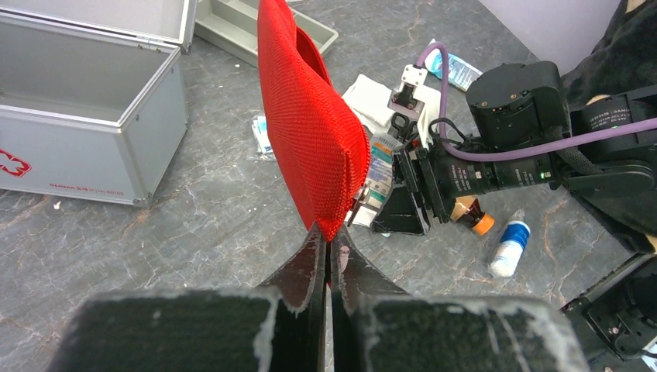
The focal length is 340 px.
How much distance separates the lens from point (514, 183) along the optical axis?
318mm

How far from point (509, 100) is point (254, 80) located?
40.7 cm

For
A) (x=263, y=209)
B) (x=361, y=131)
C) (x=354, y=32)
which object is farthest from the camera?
(x=354, y=32)

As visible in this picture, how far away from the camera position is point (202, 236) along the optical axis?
0.407 metres

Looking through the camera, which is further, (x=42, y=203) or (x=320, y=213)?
(x=42, y=203)

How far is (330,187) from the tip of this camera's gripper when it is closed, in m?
0.046

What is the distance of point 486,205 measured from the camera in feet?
1.674

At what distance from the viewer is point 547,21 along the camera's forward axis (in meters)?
0.729

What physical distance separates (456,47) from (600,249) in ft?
1.507

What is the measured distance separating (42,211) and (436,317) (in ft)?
1.637

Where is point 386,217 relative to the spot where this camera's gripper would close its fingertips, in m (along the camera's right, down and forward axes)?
(0.065, 0.018, 0.252)

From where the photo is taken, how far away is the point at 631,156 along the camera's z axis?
258mm

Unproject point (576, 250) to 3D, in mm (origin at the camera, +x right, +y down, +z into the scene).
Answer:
(367, 96, 501)

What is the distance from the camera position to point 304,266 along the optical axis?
92 mm

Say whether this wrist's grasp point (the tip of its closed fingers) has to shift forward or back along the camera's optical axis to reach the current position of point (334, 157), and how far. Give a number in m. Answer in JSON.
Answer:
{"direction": "back", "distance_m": 0.047}

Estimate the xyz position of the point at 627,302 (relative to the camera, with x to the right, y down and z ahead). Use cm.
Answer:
(40.4, 15.9, 45.6)

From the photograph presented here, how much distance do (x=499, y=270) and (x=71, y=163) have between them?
19.81 inches

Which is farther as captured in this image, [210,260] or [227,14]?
[227,14]

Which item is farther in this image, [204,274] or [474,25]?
[474,25]

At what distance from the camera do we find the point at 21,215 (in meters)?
0.381

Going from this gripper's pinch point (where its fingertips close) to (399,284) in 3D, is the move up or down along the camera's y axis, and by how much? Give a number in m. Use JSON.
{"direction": "down", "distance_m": 0.105}

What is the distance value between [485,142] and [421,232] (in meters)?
0.118

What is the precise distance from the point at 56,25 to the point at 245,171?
0.879 feet

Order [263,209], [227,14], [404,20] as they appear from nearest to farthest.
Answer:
[263,209] < [227,14] < [404,20]

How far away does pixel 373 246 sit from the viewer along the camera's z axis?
44.2 centimetres

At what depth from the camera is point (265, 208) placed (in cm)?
44.1

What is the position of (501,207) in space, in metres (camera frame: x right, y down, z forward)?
(0.259, 0.031, 0.515)
